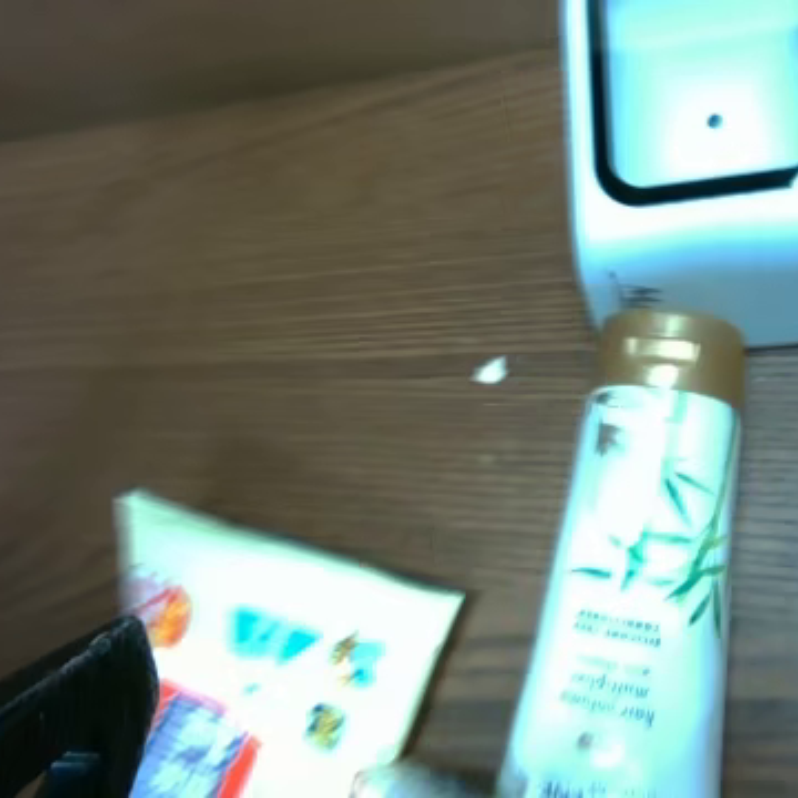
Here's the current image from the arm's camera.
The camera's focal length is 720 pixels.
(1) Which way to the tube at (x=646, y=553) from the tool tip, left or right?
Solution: right
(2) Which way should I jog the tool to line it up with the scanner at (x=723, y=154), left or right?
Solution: right
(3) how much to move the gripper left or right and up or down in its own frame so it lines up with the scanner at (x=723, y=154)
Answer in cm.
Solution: 6.8 centimetres to the right, then 4.8 centimetres up
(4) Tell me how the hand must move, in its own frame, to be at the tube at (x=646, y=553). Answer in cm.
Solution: 4.4 centimetres to the right, then 5.7 centimetres down, then 10.0 centimetres forward
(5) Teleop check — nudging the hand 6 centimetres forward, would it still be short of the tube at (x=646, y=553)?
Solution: yes
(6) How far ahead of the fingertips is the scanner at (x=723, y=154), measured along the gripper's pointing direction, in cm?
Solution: 15.5 centimetres
